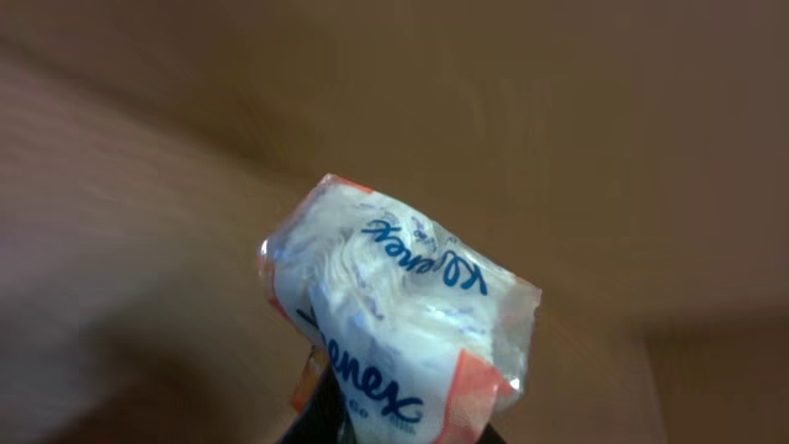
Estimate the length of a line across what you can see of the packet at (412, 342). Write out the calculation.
Physical span ≈ 5.7 cm
Endpoints: (263, 245), (508, 404)
Span in pixels = √((508 - 263)² + (404 - 245)²) = 292 px
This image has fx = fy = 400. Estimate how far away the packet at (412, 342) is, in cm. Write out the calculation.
Distance = focal length × physical span / span in pixels = 400 × 5.7 / 292 = 7.8 cm
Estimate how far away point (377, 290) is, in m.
0.073
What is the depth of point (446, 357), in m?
0.065
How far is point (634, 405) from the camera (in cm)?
48.8
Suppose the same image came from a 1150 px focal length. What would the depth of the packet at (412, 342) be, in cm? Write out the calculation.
Distance = focal length × physical span / span in pixels = 1150 × 5.7 / 292 = 22.4 cm
